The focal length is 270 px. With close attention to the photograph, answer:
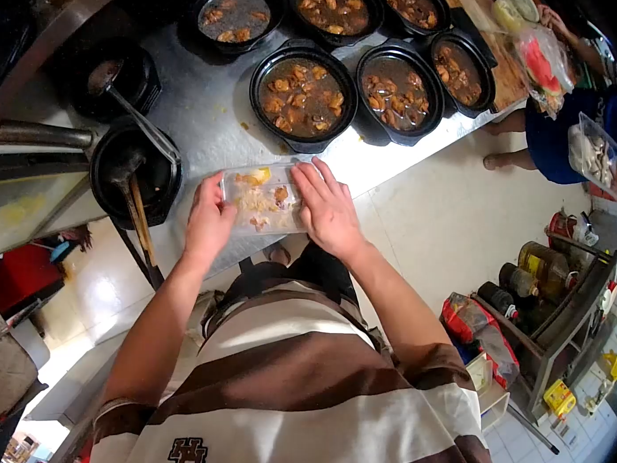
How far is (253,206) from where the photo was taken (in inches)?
16.83

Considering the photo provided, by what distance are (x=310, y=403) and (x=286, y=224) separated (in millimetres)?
277

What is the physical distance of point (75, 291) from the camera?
3.879 feet

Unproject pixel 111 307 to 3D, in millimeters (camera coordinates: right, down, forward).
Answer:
(-1146, 452, 1244)

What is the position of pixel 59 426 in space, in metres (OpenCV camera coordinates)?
(-0.855, 0.728, 0.462)

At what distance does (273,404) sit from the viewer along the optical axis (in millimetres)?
227

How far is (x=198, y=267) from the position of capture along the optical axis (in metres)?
0.34

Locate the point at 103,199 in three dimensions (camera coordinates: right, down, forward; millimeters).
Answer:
(-347, -61, 368)

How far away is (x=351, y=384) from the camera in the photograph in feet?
0.89

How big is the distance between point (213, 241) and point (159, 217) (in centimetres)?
15.7

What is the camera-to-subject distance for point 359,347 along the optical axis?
31.7cm

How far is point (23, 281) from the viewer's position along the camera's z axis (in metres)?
0.73

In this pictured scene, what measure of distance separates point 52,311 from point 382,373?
6.634ft

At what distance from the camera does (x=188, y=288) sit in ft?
1.08

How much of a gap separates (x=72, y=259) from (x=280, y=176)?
1509 mm

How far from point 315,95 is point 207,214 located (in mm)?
269

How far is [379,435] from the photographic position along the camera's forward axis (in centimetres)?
19.3
